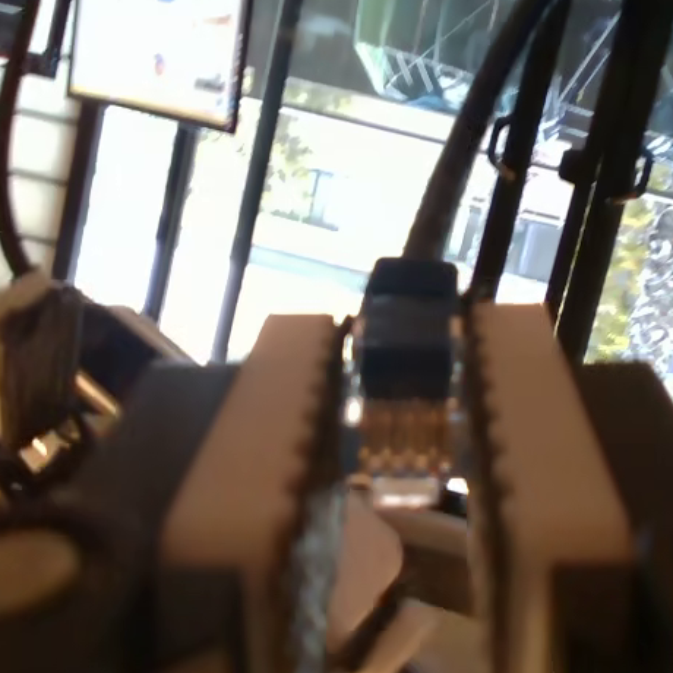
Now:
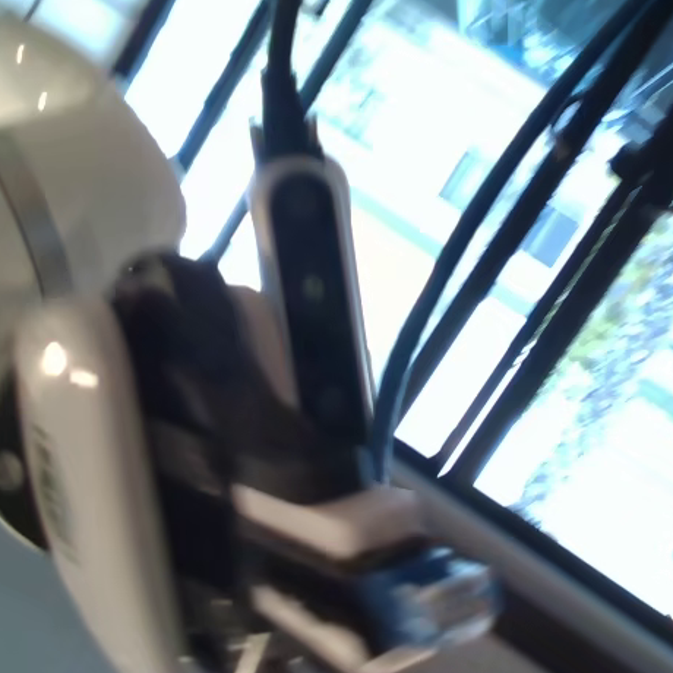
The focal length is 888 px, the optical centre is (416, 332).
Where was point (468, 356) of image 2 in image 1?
hidden
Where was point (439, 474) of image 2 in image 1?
hidden
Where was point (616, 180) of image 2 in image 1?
[571, 184]
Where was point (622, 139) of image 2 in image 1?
[563, 145]
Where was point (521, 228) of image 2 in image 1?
[499, 255]
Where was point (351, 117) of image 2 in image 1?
[308, 205]
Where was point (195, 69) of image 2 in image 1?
[140, 215]
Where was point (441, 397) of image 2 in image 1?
hidden
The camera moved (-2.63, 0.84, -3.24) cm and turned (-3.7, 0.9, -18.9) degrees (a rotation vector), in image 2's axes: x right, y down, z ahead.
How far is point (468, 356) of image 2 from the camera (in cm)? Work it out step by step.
In image 1: hidden, so can't triangulate
Depth ~ 245.6 cm
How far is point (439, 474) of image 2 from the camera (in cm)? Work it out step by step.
In image 1: hidden, so can't triangulate
Depth ~ 238.9 cm
